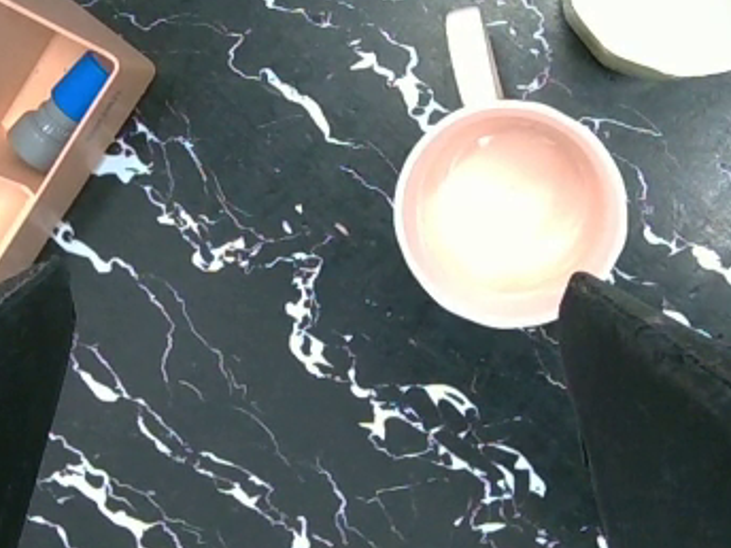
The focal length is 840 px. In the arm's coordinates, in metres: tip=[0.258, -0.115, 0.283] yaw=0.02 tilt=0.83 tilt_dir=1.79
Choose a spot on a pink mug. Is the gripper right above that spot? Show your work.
Pink mug: at (511, 215)
Where the gripper would land: (418, 200)
Error right in the image ≈ 0.037 m
Error up in the image ≈ -0.013 m
Image right, in the arm's axes = (cos(yaw), sin(yaw)) = (cos(0.02), sin(0.02)) = (1.000, 0.020)
Image up, in the arm's axes = (-sin(yaw), cos(yaw)) = (-0.020, 1.000)
Move = error right · image right + error up · image up = 0.037 · (1.000, 0.020) + (-0.013) · (-0.020, 1.000) = (0.037, -0.012) m
Target = tip + move = (0.258, -0.115) + (0.037, -0.012) = (0.295, -0.127) m
Distance to move = √(0.037² + (-0.012)²) = 0.039 m
Lined up (within 0.02 m)? 0.039 ≥ 0.02, so no
